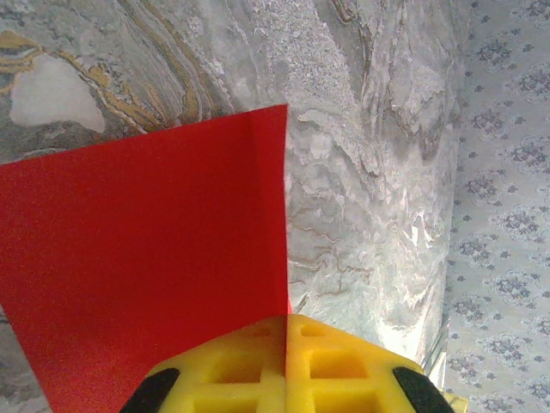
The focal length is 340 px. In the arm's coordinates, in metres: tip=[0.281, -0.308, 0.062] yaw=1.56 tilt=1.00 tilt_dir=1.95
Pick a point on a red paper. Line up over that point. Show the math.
Red paper: pixel (143, 249)
Where the gripper would land: (181, 298)
Error right in the picture ≈ -0.013 m
Error up in the picture ≈ 0.020 m
Picture right, in the arm's axes = (cos(yaw), sin(yaw)) = (cos(1.56), sin(1.56)) = (0.011, 1.000)
Picture up, in the arm's axes = (-sin(yaw), cos(yaw)) = (-1.000, 0.011)
Move = error right × picture right + error up × picture up = -0.013 × (0.011, 1.000) + 0.020 × (-1.000, 0.011) = (-0.020, -0.013) m
New position = tip + move = (0.281, -0.308) + (-0.020, -0.013) = (0.261, -0.321) m
Length of the move = √((-0.020)² + (-0.013)²) = 0.024 m
Lined up already (within 0.02 m)? 0.024 ≥ 0.02, so no
